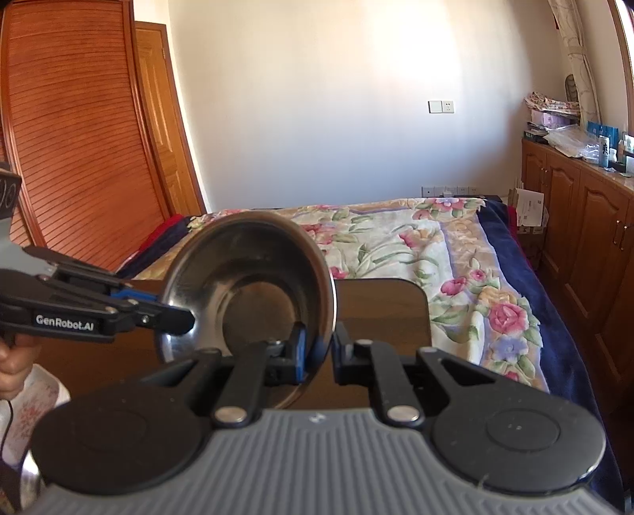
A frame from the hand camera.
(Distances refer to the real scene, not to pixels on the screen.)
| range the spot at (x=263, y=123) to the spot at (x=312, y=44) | 27.4 in |
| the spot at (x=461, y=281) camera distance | 30.2 in |
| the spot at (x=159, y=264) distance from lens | 42.3 in |
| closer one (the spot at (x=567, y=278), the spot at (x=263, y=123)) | the spot at (x=567, y=278) |
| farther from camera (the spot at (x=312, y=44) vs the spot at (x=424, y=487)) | the spot at (x=312, y=44) |
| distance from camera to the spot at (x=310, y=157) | 80.2 in |
